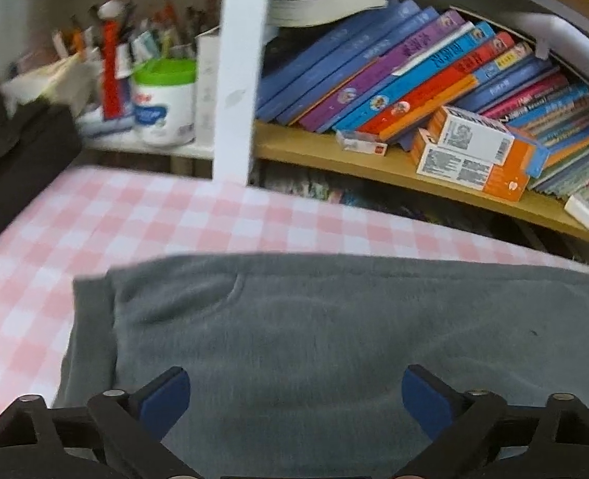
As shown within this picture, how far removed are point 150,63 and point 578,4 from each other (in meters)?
0.542

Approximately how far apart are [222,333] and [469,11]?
433mm

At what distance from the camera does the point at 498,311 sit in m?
0.300

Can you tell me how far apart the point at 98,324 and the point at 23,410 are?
156mm

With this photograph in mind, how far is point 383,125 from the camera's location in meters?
0.453

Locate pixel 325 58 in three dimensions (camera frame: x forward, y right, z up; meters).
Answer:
(0.417, 0.036, 0.211)

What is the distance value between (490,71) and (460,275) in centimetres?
26.3

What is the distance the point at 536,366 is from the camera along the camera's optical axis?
25.7 centimetres

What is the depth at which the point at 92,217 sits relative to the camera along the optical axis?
13.32 inches

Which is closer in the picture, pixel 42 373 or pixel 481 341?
pixel 42 373

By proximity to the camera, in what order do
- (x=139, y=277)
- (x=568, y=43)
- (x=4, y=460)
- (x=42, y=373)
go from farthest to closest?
(x=568, y=43)
(x=139, y=277)
(x=42, y=373)
(x=4, y=460)

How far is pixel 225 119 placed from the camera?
377mm

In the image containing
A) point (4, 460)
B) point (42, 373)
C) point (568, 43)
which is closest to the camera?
point (4, 460)

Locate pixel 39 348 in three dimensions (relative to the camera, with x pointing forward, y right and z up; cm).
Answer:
(21.8, -17.6, -7.0)

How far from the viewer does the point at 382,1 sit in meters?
0.333

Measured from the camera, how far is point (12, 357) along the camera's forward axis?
208 millimetres

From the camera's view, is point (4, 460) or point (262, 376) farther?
point (262, 376)

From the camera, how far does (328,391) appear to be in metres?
0.216

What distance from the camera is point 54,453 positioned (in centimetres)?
5.7

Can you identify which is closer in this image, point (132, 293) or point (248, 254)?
point (132, 293)

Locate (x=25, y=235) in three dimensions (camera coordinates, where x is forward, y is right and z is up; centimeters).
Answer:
(30.2, -25.1, 1.0)

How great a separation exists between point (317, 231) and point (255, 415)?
209mm

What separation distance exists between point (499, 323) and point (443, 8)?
353 mm
